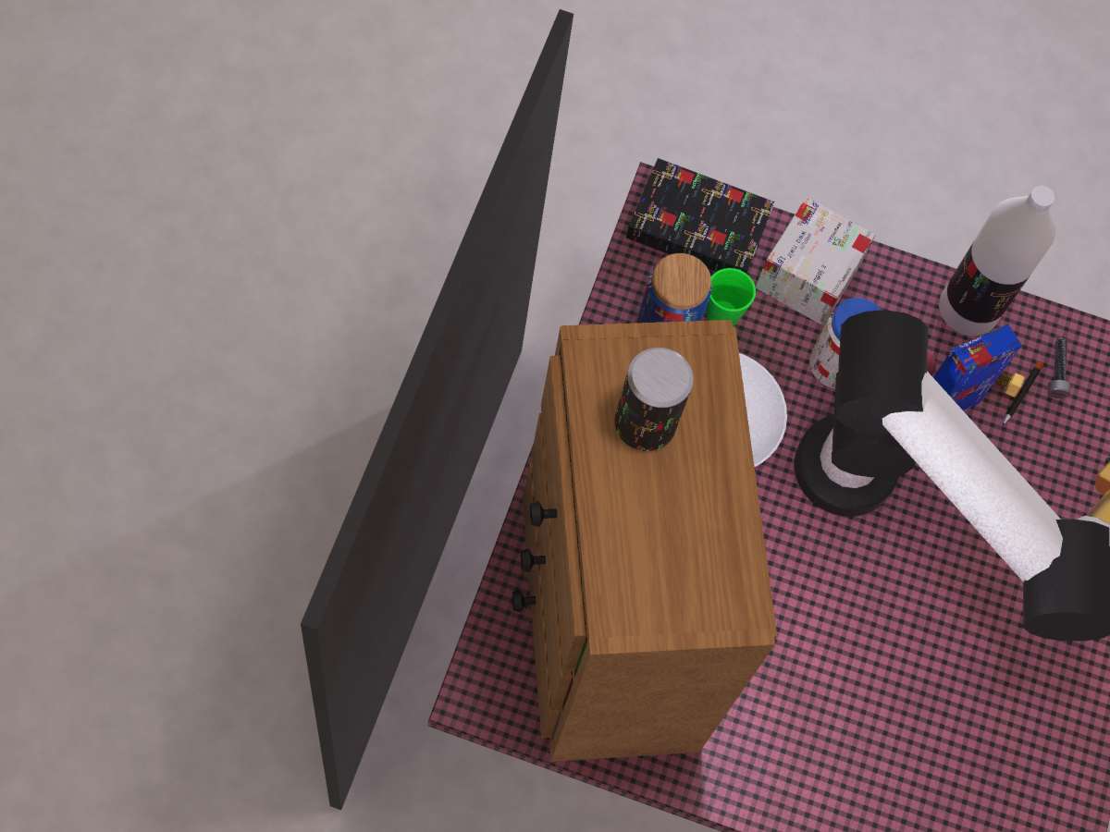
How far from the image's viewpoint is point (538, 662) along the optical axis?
7.163ft

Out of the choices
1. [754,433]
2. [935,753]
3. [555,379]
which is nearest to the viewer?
[555,379]

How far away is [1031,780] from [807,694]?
0.989 feet

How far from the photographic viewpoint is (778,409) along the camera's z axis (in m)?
2.376

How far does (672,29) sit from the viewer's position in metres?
3.581

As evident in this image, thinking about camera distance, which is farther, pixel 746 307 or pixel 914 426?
pixel 746 307

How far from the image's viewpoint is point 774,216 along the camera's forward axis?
2544 millimetres

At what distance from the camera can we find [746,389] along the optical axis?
2.409 meters

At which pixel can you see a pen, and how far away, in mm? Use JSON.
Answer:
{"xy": [1023, 391], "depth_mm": 2453}

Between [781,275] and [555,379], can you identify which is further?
[781,275]

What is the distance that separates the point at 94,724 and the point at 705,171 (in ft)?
5.057

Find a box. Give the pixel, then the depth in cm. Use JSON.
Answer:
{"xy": [977, 366], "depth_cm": 226.6}

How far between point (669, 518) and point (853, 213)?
1.754 m

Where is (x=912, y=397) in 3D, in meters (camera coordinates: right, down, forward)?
(0.417, -0.021, 2.056)

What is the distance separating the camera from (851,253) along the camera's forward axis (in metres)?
2.432

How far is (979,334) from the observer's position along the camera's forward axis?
2490 mm

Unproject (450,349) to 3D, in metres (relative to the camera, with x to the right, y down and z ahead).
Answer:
(-0.134, -0.085, 2.268)

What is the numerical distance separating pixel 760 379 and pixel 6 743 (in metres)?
1.410

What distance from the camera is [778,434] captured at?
2.358 metres
